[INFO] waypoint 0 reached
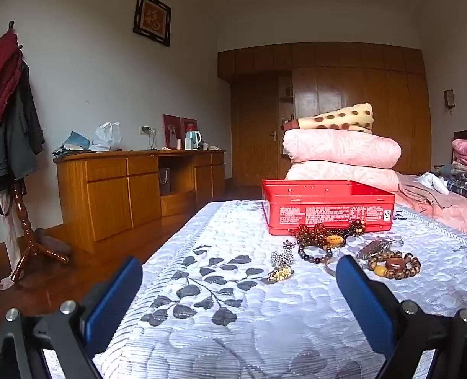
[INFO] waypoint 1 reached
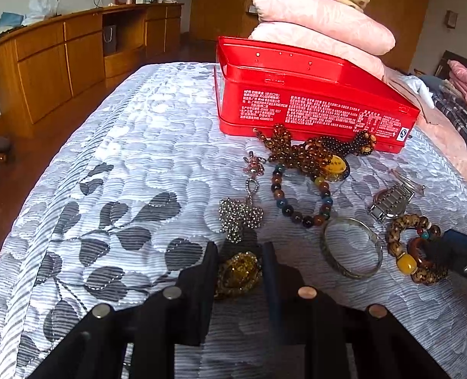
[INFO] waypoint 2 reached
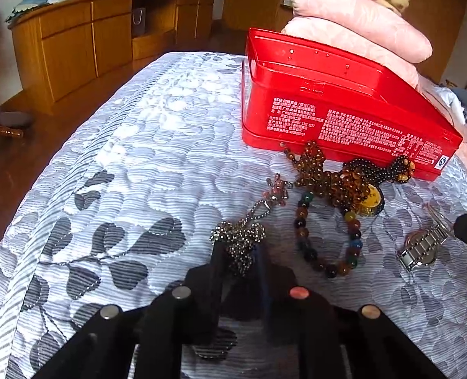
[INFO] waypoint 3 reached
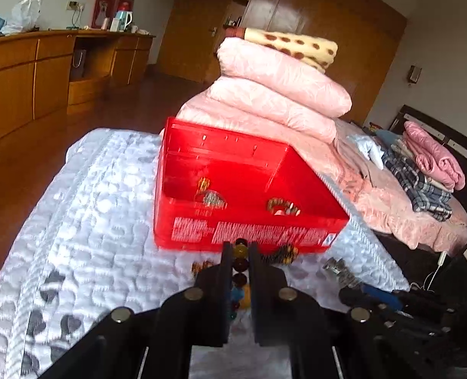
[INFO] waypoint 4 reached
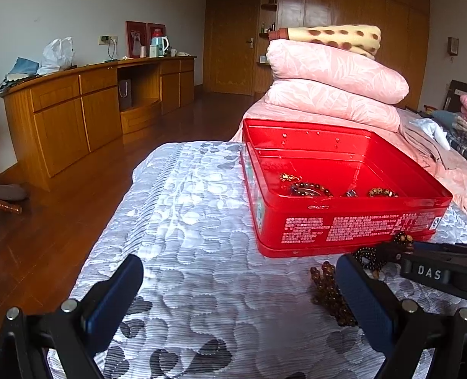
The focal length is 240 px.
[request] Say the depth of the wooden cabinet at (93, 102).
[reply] 1.34 metres
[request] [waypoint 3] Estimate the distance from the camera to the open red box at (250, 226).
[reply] 0.25 metres
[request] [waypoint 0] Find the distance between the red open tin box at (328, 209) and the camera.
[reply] 0.37 metres
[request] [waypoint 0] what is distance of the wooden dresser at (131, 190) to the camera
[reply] 1.74 metres
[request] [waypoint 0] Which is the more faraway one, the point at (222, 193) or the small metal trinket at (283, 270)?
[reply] the point at (222, 193)
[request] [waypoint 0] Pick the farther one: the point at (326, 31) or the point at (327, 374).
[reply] the point at (326, 31)
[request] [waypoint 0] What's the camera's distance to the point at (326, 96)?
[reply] 3.33 metres
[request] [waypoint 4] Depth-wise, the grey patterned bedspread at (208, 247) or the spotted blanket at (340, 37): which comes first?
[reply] the grey patterned bedspread
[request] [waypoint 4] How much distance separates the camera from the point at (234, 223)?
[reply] 0.25 metres
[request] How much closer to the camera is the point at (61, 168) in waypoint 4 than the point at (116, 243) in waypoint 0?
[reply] 0.37 metres
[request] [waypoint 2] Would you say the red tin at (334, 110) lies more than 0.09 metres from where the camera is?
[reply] yes
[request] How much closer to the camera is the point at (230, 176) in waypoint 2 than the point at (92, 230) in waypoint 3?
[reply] 0.06 metres
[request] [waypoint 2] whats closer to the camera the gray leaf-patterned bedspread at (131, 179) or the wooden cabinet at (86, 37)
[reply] the gray leaf-patterned bedspread
